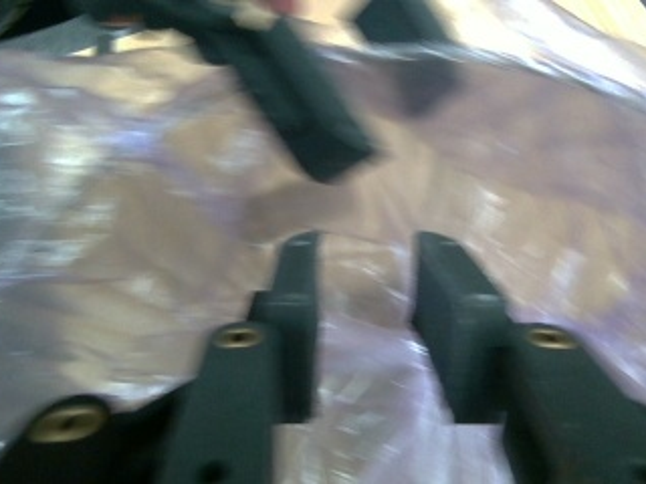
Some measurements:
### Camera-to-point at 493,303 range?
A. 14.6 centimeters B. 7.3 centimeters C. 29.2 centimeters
B

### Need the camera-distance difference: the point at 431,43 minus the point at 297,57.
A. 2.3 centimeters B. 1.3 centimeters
A

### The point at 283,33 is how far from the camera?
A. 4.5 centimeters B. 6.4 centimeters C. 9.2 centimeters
C

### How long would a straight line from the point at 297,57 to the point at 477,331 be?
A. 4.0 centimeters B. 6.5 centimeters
B

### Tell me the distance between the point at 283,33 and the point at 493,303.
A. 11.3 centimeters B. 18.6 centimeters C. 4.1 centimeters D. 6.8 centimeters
D

